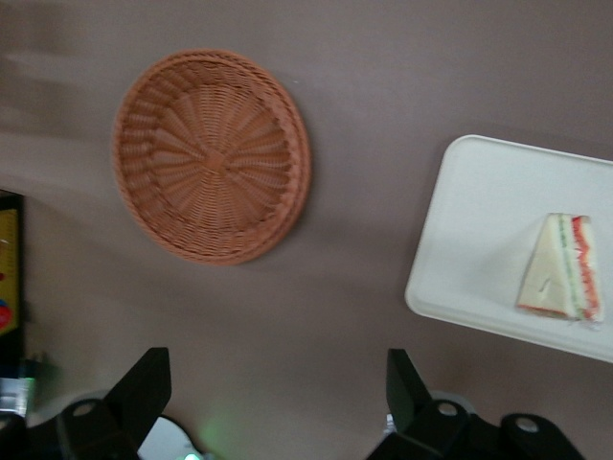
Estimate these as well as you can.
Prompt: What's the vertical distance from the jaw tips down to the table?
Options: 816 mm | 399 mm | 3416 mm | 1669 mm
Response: 399 mm

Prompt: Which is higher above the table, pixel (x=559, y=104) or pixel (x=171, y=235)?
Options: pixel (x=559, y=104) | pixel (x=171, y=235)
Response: pixel (x=171, y=235)

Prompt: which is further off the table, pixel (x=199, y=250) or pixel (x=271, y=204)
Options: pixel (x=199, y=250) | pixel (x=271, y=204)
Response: pixel (x=199, y=250)

